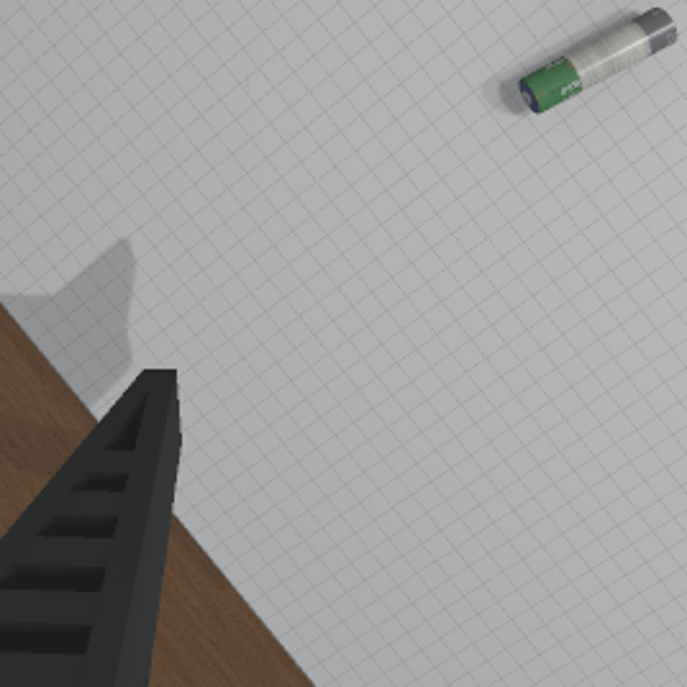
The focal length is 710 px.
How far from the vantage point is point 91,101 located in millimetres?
319

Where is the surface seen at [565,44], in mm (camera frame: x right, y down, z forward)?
(101, -140, 322)

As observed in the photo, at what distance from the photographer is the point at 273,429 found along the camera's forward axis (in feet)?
1.233

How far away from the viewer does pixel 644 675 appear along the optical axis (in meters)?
0.424

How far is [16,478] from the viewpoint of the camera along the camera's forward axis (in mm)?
1357

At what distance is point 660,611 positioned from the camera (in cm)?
41.3

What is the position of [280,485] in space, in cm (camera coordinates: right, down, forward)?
(-3.6, 7.0, 38.6)

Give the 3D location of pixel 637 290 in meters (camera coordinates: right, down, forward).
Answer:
(0.137, -0.030, 0.360)

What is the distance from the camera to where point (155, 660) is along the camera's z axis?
1.484 m

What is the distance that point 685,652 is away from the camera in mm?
420

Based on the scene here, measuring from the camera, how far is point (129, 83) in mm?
317

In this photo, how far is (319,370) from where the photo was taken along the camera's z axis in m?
0.367
